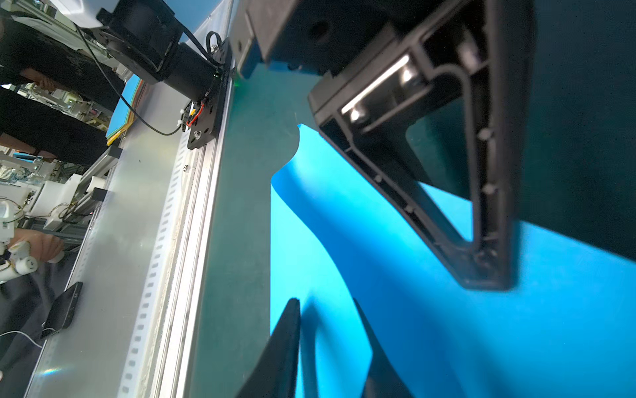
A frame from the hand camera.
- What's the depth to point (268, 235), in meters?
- Looks like 0.208 m.
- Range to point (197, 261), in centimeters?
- Roughly 26.1 cm from the viewpoint.
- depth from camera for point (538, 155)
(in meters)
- Approximately 0.112 m.
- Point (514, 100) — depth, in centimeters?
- It's roughly 5.9 cm from the lens.
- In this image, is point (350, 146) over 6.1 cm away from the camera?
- yes
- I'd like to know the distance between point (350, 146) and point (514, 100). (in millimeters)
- Roughly 48 mm.
